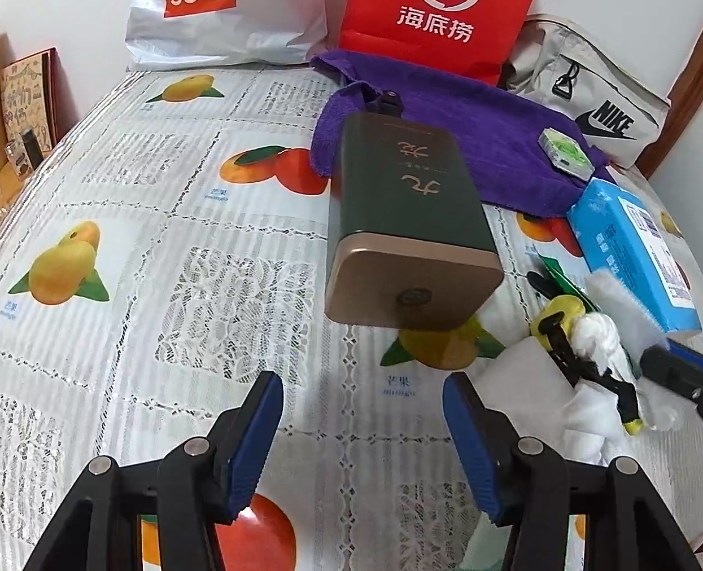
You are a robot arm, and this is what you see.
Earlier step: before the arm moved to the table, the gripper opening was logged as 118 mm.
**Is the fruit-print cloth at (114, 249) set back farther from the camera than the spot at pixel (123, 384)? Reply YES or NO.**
YES

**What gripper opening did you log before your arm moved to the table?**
The gripper opening was logged as 118 mm.

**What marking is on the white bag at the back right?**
A black Nike name and swoosh

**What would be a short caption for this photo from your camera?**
Dark green tin on a fruit-print tablecloth

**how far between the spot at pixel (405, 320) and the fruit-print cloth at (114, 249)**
18.2 cm

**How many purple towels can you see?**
One

